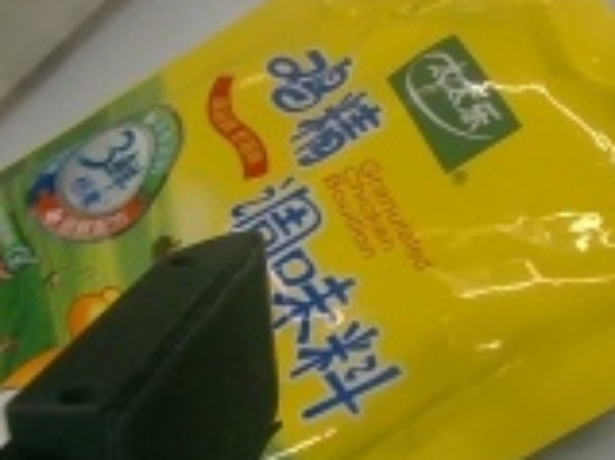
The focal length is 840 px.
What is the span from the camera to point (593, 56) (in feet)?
0.582

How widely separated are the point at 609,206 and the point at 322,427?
0.227 feet

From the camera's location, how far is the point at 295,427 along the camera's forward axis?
16.3 cm

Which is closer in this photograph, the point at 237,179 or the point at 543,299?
the point at 543,299

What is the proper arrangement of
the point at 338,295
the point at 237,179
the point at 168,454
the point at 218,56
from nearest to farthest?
the point at 168,454 < the point at 338,295 < the point at 237,179 < the point at 218,56

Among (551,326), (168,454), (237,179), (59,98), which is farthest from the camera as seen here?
(59,98)

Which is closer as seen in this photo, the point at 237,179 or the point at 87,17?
the point at 237,179

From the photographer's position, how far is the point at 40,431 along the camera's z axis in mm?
70

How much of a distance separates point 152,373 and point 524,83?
0.419 ft

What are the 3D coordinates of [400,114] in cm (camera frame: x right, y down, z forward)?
(2.1, -2.6, 18.7)

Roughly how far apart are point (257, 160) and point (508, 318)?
7.5 cm

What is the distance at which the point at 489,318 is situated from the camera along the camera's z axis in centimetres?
15.8

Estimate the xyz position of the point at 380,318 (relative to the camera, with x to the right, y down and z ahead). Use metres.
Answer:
(0.015, 0.017, 0.167)

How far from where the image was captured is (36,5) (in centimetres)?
27.3

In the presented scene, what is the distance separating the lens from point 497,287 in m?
0.160

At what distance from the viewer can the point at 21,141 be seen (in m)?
0.275

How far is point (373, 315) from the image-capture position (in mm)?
168

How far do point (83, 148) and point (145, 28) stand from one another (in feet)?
0.210

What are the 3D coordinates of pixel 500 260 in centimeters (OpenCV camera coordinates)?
(3.8, 0.6, 16.2)

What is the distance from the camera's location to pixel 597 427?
0.493 ft

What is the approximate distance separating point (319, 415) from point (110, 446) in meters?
0.097

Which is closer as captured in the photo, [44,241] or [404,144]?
[404,144]

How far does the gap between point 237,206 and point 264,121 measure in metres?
0.027
